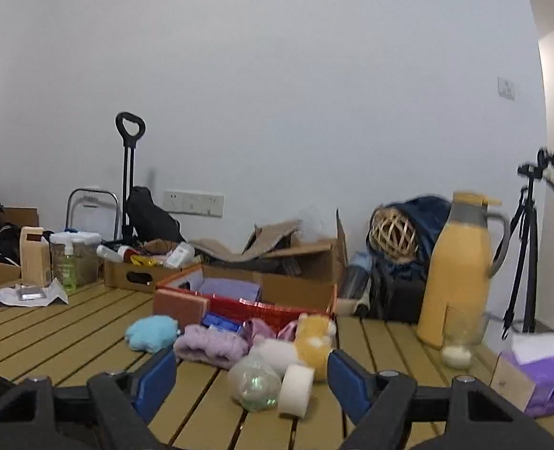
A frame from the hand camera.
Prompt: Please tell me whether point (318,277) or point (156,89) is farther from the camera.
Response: point (156,89)

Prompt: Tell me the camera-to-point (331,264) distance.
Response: ~0.96m

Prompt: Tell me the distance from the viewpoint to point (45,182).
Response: ~1.48m

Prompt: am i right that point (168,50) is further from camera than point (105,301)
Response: yes

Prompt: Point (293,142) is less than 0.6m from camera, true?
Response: no

